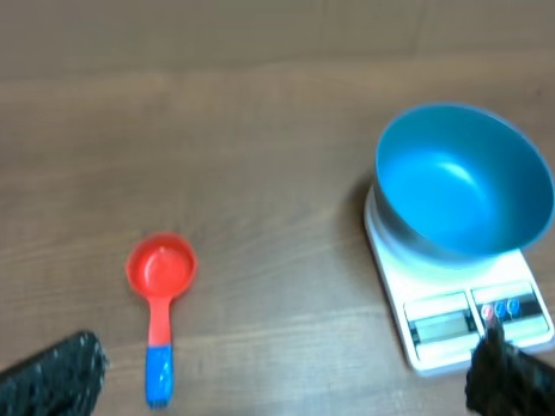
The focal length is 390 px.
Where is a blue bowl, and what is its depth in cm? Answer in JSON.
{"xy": [465, 184], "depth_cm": 42.9}
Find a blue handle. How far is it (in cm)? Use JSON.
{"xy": [160, 353], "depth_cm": 34.5}
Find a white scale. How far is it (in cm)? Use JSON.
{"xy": [450, 294], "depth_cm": 38.5}
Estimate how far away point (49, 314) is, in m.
0.372
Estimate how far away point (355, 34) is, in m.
0.539
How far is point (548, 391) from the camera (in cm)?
6.9
